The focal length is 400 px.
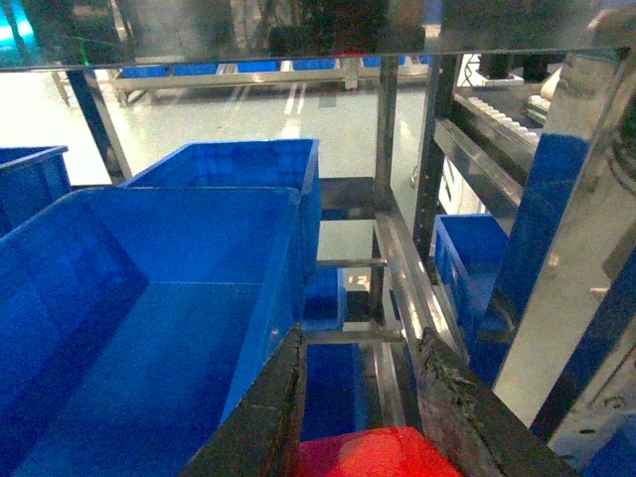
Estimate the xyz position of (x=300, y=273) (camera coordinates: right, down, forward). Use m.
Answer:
(-0.032, 0.033, 0.510)

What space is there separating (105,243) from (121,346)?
0.165 metres

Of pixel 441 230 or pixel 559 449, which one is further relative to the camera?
pixel 441 230

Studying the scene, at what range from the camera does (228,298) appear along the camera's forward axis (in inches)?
23.52

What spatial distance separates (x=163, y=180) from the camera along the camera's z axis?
799 mm

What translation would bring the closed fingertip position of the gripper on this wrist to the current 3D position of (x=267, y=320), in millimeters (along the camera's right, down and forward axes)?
(-55, 35, 216)

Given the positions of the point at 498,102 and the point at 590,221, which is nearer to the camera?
the point at 590,221

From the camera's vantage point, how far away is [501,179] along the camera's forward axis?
0.520 meters

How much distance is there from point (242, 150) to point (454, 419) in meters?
0.958

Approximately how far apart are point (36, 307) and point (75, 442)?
173mm

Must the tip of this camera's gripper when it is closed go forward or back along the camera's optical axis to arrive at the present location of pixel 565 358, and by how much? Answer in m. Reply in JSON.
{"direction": "forward", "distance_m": 0.143}

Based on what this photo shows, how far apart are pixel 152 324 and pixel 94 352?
0.250 feet

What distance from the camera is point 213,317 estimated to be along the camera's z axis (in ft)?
1.855

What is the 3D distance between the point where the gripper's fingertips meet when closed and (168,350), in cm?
47.9

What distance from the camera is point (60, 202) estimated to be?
0.520 m

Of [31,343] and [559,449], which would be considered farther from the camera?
[31,343]

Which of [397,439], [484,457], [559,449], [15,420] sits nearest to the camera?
[484,457]

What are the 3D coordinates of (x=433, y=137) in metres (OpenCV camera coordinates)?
(0.234, -0.238, 0.854)

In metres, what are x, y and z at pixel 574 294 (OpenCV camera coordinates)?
(0.129, 0.024, 0.203)

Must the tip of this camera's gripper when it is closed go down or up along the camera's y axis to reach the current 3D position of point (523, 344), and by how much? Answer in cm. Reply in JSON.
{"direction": "down", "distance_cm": 3.6}

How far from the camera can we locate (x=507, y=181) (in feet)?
1.666

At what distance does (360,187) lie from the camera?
100.5 cm

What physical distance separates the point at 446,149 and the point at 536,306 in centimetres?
61.1

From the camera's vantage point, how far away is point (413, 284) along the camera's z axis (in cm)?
66.1

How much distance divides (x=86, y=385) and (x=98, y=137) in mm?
654

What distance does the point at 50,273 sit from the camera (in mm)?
501

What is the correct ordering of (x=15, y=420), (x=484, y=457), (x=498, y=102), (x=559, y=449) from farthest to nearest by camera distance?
(x=498, y=102) → (x=15, y=420) → (x=559, y=449) → (x=484, y=457)
